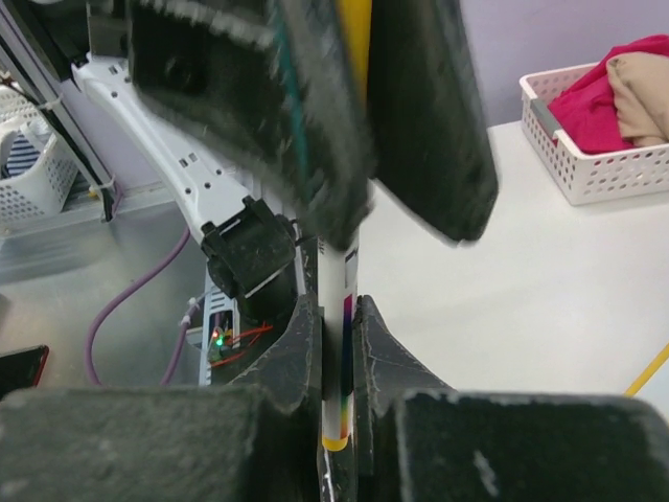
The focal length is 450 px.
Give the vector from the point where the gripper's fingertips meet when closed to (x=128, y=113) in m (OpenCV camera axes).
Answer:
(-0.189, -0.141, 0.262)

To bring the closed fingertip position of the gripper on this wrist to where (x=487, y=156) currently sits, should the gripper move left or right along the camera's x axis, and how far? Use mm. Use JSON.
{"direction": "right", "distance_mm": 24}

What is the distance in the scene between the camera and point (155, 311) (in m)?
0.578

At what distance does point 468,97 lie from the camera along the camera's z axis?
7.8 centimetres

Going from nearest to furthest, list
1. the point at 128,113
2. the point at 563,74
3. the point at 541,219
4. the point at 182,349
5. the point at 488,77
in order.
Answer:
the point at 128,113 < the point at 182,349 < the point at 541,219 < the point at 563,74 < the point at 488,77

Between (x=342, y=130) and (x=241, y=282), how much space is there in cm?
37.3

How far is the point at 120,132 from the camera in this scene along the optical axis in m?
0.687

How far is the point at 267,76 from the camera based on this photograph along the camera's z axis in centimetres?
7.8

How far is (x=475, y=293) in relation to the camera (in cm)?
50.8

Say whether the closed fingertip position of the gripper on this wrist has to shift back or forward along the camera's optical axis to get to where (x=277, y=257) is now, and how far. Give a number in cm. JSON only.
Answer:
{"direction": "forward", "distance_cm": 29.5}

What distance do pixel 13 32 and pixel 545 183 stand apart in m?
0.701

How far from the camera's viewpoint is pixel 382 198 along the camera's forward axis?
644 millimetres

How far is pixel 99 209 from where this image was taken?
2.423ft

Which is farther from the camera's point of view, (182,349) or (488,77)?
(488,77)

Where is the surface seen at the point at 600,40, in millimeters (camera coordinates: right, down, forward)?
(419, -332, 696)

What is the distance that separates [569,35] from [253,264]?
61.2 centimetres

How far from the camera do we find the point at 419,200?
0.299 feet

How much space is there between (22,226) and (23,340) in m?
0.245

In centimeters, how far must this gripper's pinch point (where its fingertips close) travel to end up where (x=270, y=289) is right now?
33.5

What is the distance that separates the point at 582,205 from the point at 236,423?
63.2 centimetres

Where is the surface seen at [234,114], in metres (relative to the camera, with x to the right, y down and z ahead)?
(-0.020, -0.028, 0.092)

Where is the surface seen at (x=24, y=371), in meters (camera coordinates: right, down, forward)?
(-0.367, 0.143, 0.540)

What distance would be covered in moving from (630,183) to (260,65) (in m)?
0.602

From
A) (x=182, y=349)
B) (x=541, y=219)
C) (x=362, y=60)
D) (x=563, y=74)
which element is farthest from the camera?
(x=563, y=74)

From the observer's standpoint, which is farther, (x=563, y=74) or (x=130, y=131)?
(x=563, y=74)

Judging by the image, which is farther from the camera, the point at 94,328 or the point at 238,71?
the point at 94,328

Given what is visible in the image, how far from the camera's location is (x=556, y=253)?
526 mm
